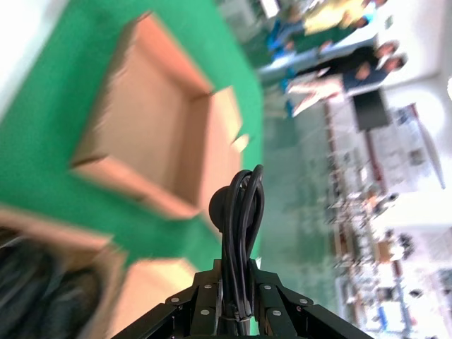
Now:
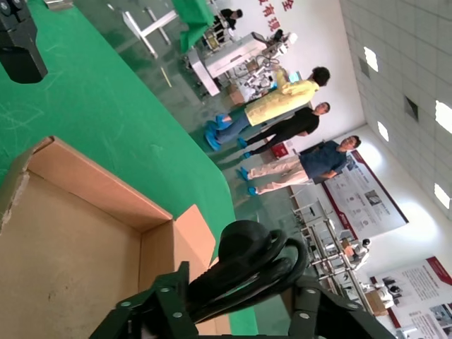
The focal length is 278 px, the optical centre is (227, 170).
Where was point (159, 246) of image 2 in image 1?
[201, 107]
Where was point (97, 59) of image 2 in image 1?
out of view
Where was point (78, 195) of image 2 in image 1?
[155, 59]
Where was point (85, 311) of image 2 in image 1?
[154, 125]
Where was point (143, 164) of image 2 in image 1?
[196, 54]
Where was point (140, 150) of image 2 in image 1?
[196, 43]
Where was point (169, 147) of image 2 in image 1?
[218, 48]
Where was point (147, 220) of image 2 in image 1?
[195, 89]
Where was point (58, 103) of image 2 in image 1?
out of view
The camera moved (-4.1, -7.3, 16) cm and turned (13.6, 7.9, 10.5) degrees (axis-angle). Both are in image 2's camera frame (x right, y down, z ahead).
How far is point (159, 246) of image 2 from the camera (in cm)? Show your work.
In image 1: (201, 107)
Lens distortion: small
Corrected for the turn = (201, 107) rotated by (-13.6, -7.9, -10.5) degrees = (158, 182)
Shift in y = 182 − 246 = -64 px
Pixels from centre = 182 − 170 = 12 px
Depth = (focal length × move down − pixels from centre × move ahead) / shift = (278 × (-7.3) − 12 × 16) / (-64) = (-2029.4 − 192) / (-64) = -2221.4 / (-64) = 34.7 cm
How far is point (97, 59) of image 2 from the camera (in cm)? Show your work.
In image 1: out of view, so can't triangulate
Depth ≈ 49.8 cm
